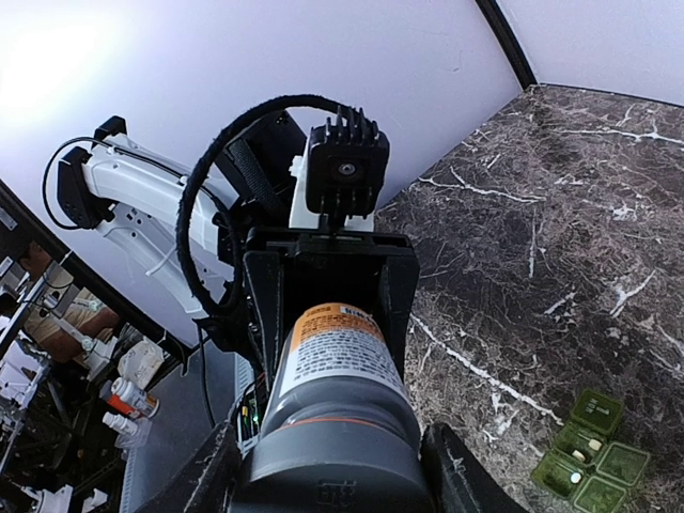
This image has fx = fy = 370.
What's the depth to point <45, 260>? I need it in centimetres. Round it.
72 cm
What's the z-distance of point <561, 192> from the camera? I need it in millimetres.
419 mm
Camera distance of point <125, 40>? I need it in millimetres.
499 mm
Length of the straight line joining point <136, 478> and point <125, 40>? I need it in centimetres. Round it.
83 cm
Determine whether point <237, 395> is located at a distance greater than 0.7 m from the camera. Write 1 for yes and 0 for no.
0
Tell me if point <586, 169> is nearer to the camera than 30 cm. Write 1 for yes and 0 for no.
0
